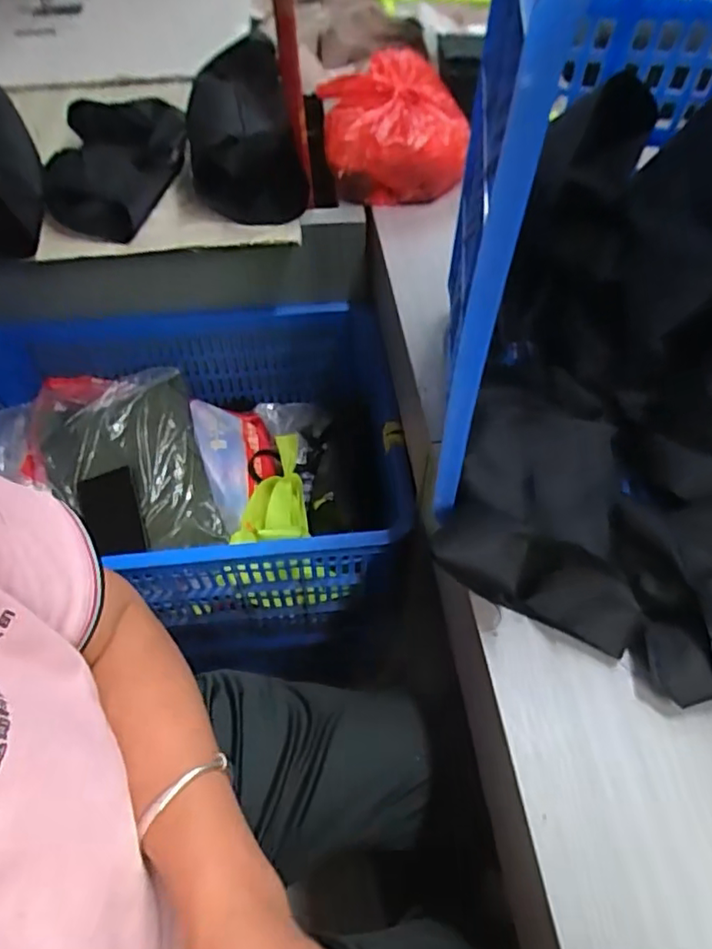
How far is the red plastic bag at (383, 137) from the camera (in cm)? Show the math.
Edge pixels: (392, 48), (392, 205)
Real size ≈ 22.3 cm
Size in the image = 205 - 48 = 157 px
Focal length ≈ 600 px
Depth = focal length · real size / size in the image = 600 · 22.3 / 157 = 85.2 cm
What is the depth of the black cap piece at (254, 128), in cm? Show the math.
Edge pixels: (236, 41), (281, 225)
Real size ≈ 24.5 cm
Size in the image = √((281 - 236)² + (225 - 41)²) = 189 px
Depth = focal length · real size / size in the image = 600 · 24.5 / 189 = 77.8 cm
